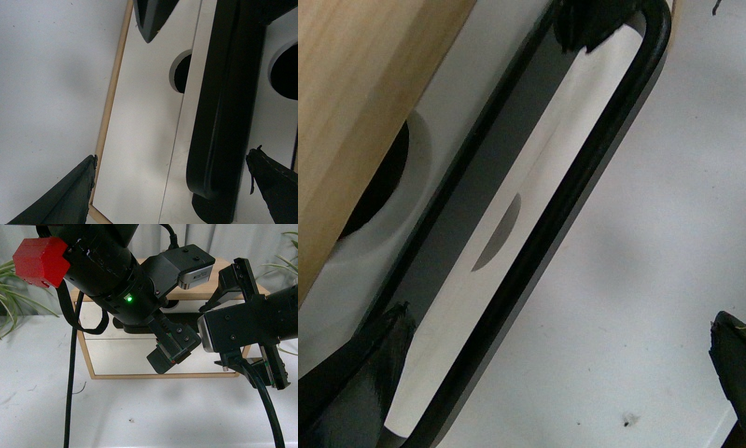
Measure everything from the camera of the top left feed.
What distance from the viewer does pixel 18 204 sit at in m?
0.19

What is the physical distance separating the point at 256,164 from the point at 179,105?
7.7 centimetres

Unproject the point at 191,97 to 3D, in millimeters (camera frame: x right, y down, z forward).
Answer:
(36, -14, 156)

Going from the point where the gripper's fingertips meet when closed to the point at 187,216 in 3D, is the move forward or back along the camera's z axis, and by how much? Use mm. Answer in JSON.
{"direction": "forward", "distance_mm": 37}

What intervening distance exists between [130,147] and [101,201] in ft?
0.26

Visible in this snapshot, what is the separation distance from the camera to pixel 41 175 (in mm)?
205

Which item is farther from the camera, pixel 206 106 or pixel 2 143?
pixel 2 143

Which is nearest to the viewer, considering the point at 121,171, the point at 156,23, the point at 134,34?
the point at 156,23

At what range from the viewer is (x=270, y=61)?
11.7 cm

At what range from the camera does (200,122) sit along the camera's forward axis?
0.10m

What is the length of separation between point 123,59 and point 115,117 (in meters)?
0.07

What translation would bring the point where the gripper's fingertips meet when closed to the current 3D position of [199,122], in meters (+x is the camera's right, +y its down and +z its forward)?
(0.021, -0.018, 0.003)

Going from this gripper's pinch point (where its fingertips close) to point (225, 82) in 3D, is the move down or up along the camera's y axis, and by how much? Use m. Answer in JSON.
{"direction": "up", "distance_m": 0.039}

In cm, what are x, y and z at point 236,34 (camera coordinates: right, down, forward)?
(4.9, -4.5, 10.2)

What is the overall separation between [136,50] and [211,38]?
4.85 inches

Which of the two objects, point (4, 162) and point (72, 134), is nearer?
point (4, 162)

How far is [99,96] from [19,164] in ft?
0.39

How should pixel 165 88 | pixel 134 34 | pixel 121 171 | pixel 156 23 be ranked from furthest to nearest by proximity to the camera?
pixel 134 34, pixel 121 171, pixel 165 88, pixel 156 23

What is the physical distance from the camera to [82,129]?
23.8 cm

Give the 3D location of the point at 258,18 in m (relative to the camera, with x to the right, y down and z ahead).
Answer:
(0.064, -0.057, 0.108)

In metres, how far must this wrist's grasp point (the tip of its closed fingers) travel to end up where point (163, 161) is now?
0.06

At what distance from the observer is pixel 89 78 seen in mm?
238

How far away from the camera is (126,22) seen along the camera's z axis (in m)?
0.25

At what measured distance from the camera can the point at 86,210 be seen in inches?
3.53

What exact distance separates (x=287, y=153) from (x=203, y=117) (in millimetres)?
51

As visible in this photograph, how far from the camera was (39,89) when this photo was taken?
0.649ft

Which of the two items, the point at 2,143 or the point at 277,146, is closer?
the point at 277,146
